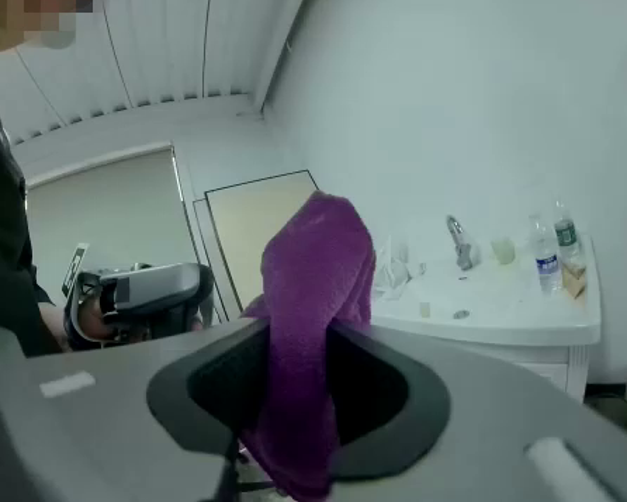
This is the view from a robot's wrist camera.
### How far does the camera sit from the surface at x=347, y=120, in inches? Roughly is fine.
About 47 in

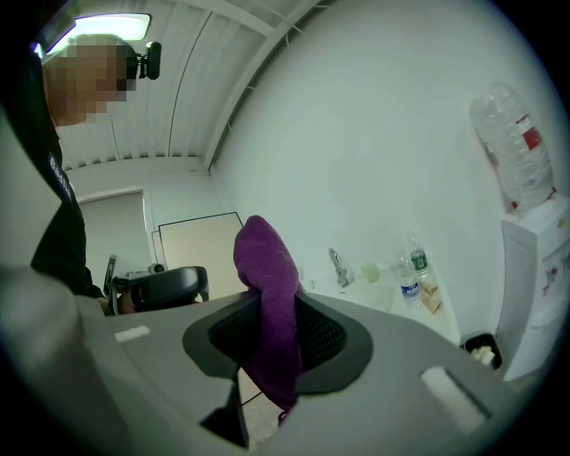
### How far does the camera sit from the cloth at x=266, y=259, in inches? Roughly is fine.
About 4 in

